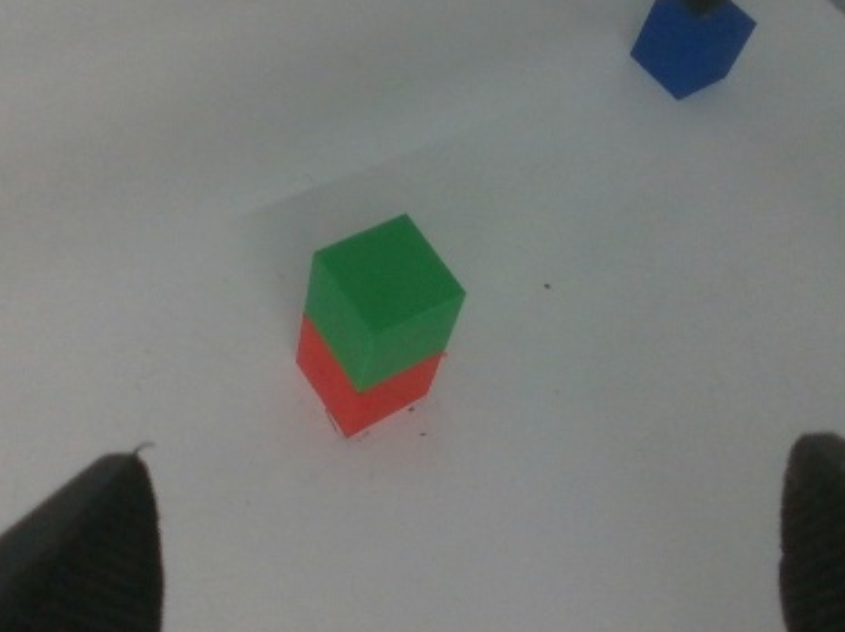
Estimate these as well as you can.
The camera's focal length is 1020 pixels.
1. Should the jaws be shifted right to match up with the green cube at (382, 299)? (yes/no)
No.
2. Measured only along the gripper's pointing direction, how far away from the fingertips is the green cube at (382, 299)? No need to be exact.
Roughly 31 centimeters.
